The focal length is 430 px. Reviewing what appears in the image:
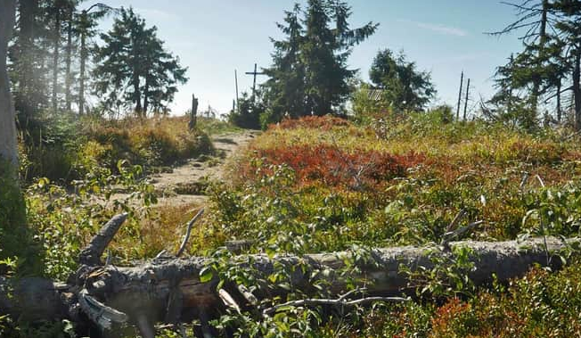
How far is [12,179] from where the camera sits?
13.1ft

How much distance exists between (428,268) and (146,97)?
1343 inches

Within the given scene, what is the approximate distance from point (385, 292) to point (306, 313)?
5.56 ft

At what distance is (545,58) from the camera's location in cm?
2305

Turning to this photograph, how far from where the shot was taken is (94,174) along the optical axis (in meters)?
4.88

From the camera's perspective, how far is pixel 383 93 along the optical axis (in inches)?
908

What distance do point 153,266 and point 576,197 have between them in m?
4.25

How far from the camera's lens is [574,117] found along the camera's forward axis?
1591 cm

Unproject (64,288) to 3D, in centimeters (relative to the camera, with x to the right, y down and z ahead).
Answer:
(-189, 100, 342)

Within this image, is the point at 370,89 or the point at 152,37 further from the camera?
the point at 152,37

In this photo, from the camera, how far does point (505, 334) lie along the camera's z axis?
122 inches

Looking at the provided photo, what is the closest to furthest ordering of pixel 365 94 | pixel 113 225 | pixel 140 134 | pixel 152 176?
pixel 113 225 → pixel 152 176 → pixel 140 134 → pixel 365 94

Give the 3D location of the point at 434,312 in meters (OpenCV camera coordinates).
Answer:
(1.24, 1.24, 3.81)

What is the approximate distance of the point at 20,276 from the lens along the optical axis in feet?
11.1

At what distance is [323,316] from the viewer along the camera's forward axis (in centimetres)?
407

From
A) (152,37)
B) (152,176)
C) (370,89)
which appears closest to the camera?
(152,176)

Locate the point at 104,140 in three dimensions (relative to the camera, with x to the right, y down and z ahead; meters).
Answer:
(-6.20, -0.95, 13.84)

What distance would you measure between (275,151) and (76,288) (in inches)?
327

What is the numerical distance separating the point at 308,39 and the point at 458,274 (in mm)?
28103

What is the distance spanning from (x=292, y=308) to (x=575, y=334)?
1.91 metres

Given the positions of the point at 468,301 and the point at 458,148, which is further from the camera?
the point at 458,148

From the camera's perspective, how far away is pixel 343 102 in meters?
31.0

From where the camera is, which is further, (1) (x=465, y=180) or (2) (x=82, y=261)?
(1) (x=465, y=180)
